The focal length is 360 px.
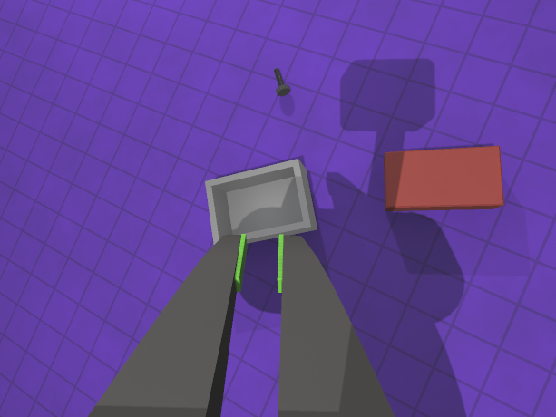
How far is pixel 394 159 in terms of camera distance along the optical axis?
0.998ft

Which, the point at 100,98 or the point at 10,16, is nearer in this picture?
the point at 100,98

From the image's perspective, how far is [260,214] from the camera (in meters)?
0.35

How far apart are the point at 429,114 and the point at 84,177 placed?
1.249ft

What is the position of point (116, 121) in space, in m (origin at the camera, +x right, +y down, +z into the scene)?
(-0.189, -0.102, 0.417)

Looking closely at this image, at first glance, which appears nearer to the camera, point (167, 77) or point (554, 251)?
point (554, 251)

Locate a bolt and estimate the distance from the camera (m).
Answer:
(281, 87), 0.354 m

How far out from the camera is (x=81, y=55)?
1.452ft

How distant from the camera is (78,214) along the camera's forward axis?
41.4 cm

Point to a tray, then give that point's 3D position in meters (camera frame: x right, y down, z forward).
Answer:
[261, 202], at (-0.016, -0.006, 0.356)

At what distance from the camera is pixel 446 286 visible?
30.8 cm

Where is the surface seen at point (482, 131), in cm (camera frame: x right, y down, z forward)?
(18.2, -6.8, 31.6)

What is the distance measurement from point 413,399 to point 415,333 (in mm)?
55

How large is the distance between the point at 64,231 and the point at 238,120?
0.792 feet

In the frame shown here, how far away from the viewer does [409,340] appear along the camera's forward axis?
310 millimetres

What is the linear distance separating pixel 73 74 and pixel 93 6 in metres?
0.09

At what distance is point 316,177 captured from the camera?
349 millimetres

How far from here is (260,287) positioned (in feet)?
1.15

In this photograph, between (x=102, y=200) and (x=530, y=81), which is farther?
(x=102, y=200)

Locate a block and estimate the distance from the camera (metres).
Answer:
(443, 179), 0.292 metres
